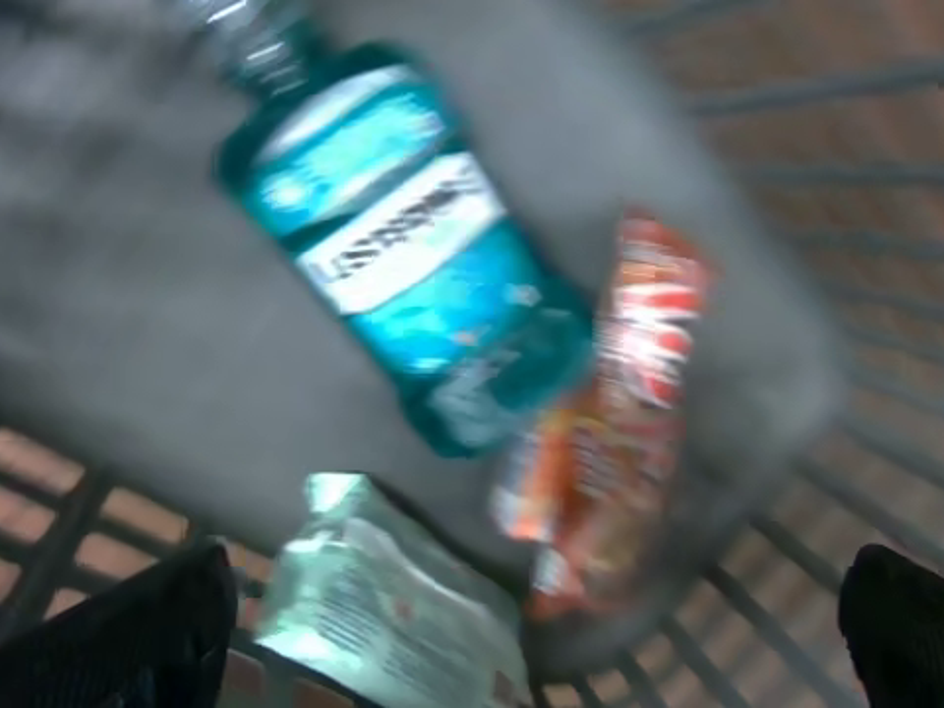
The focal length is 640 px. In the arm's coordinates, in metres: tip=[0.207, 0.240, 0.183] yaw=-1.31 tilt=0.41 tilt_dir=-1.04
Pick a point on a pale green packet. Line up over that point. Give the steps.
Pale green packet: at (382, 610)
Going straight down, the gripper lands at: (373, 329)
Gap right in the picture ≈ -0.009 m
Gap up in the picture ≈ -0.093 m
Picture right, in the arm's axes = (cos(yaw), sin(yaw)) = (cos(-1.31), sin(-1.31)) = (0.258, -0.966)
Picture up, in the arm's axes = (-sin(yaw), cos(yaw)) = (0.966, 0.258)
Move = gap right × picture right + gap up × picture up = -0.009 × (0.258, -0.966) + (-0.093) × (0.966, 0.258) = (-0.092, -0.015) m
Goal = tip + move = (0.207, 0.240) + (-0.092, -0.015) = (0.115, 0.225) m
Distance to move = √((-0.092)² + (-0.015)²) = 0.093 m
Lined up before moving (within 0.02 m)? 0.093 ≥ 0.02, so no
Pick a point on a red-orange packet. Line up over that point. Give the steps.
Red-orange packet: at (618, 412)
Going straight down, the gripper lands at: (373, 329)
Gap right in the picture ≈ 0.086 m
Gap up in the picture ≈ -0.039 m
Picture right, in the arm's axes = (cos(yaw), sin(yaw)) = (cos(-1.31), sin(-1.31)) = (0.258, -0.966)
Picture up, in the arm's axes = (-sin(yaw), cos(yaw)) = (0.966, 0.258)
Move = gap right × picture right + gap up × picture up = 0.086 × (0.258, -0.966) + (-0.039) × (0.966, 0.258) = (-0.015, -0.093) m
Goal = tip + move = (0.207, 0.240) + (-0.015, -0.093) = (0.192, 0.147) m
Distance to move = √((-0.015)² + (-0.093)²) = 0.094 m
Lined up before moving (within 0.02 m)? 0.094 ≥ 0.02, so no
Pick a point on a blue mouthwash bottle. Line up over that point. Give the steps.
Blue mouthwash bottle: at (400, 256)
Going straight down, the gripper lands at: (373, 329)
Gap right in the picture ≈ 0.009 m
Gap up in the picture ≈ 0.023 m
Picture right, in the arm's axes = (cos(yaw), sin(yaw)) = (cos(-1.31), sin(-1.31)) = (0.258, -0.966)
Picture up, in the arm's axes = (-sin(yaw), cos(yaw)) = (0.966, 0.258)
Move = gap right × picture right + gap up × picture up = 0.009 × (0.258, -0.966) + 0.023 × (0.966, 0.258) = (0.025, -0.003) m
Goal = tip + move = (0.207, 0.240) + (0.025, -0.003) = (0.232, 0.237) m
Distance to move = √(0.025² + (-0.003)²) = 0.025 m
Lined up before moving (within 0.02 m)? 0.025 ≥ 0.02, so no
